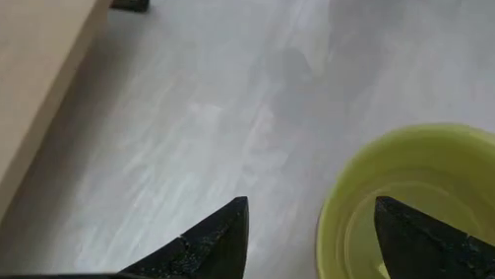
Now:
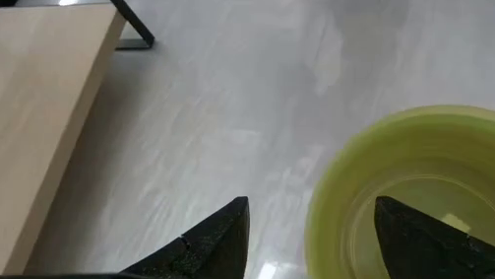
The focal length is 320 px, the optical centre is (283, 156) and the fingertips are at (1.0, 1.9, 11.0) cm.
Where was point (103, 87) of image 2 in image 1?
[95, 43]
